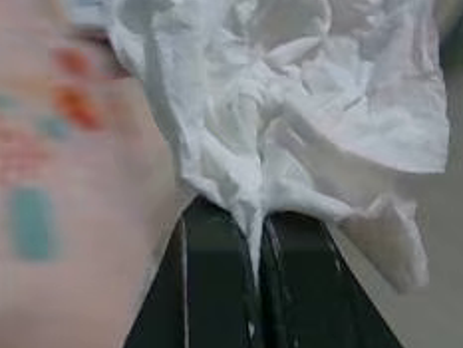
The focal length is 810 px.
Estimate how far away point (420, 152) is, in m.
0.108
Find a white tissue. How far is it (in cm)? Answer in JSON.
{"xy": [275, 26], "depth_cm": 11.7}
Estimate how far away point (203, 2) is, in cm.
11.7
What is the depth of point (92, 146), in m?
0.474
